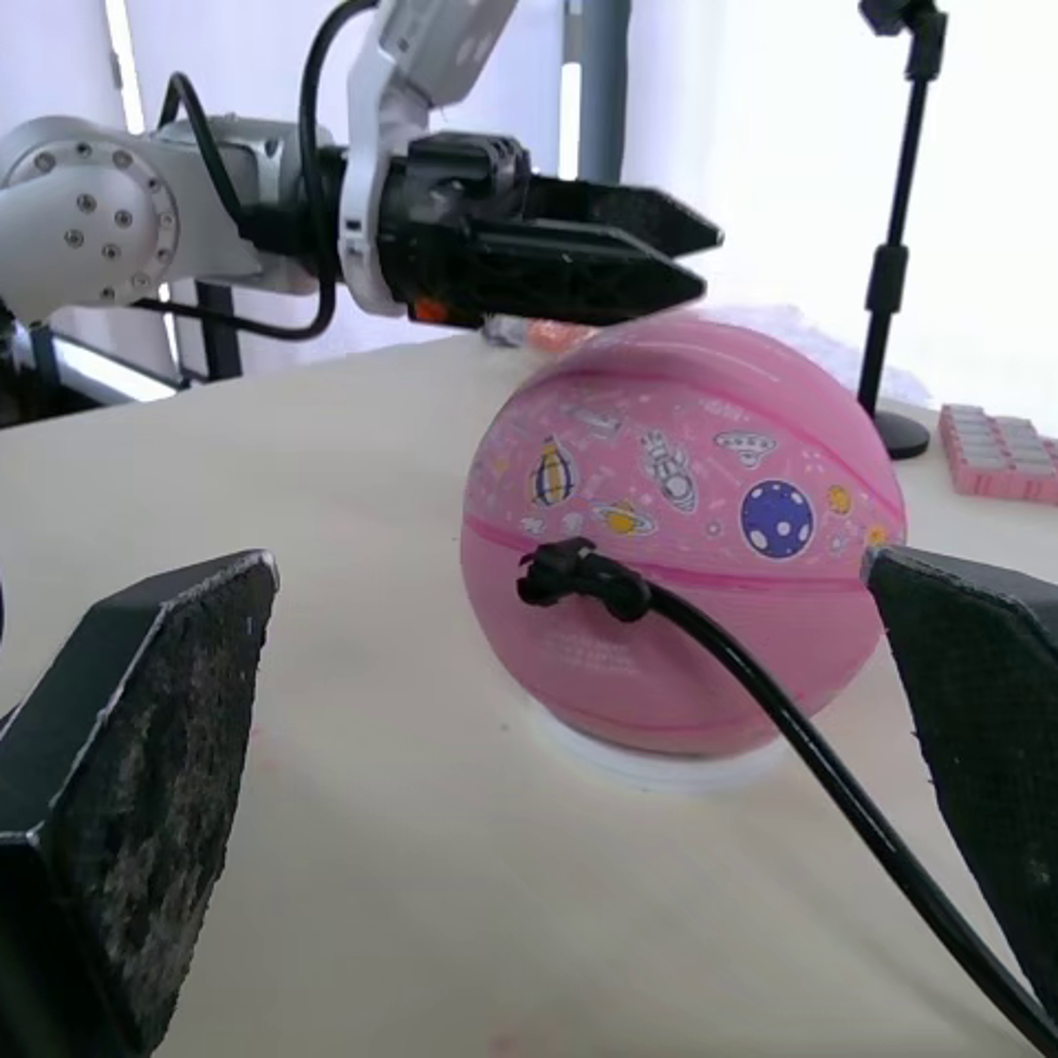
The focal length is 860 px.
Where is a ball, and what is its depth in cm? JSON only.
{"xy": [686, 441], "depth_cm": 28.6}
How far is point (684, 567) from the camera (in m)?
0.280
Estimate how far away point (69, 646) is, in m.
0.070
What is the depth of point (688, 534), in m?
0.280
